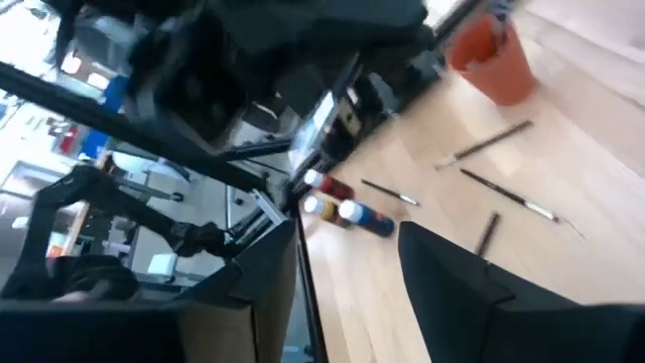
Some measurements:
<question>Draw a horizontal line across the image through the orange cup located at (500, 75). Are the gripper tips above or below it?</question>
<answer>below</answer>
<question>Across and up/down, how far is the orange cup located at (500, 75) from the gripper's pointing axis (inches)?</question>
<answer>8.2 inches to the right, 1.4 inches up</answer>
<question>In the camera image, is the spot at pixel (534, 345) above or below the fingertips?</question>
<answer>below</answer>
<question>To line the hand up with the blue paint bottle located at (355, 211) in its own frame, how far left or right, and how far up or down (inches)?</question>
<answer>1.5 inches to the right, 6.1 inches down</answer>
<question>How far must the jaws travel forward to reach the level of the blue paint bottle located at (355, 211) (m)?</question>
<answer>0.331 meters</answer>
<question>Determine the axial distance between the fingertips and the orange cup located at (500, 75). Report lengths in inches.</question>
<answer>12.6 inches</answer>
